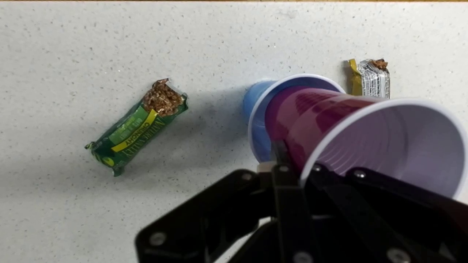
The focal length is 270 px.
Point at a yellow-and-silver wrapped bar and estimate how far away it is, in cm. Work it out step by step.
Pixel: (375, 78)
Opposite edges: (349, 78), (389, 78)
Apparent span = 389 - 349 = 40 px
Physical span ≈ 4.6 cm
Distance from the camera = focal length * physical span / apparent span = 270 * 4.6 / 40 = 31.1 cm
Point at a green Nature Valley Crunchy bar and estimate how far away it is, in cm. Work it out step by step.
Pixel: (133, 133)
Opposite edges: (100, 162), (175, 89)
Apparent span = sqrt((175 - 100)^2 + (162 - 89)^2) = 105 px
Physical span ≈ 12.0 cm
Distance from the camera = focal length * physical span / apparent span = 270 * 12.0 / 105 = 30.9 cm
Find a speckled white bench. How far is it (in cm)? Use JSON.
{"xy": [65, 215], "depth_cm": 33.7}
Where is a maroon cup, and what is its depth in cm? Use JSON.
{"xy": [310, 117], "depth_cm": 14.7}
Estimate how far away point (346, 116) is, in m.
0.12
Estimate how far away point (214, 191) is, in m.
0.11
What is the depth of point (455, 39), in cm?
34.7
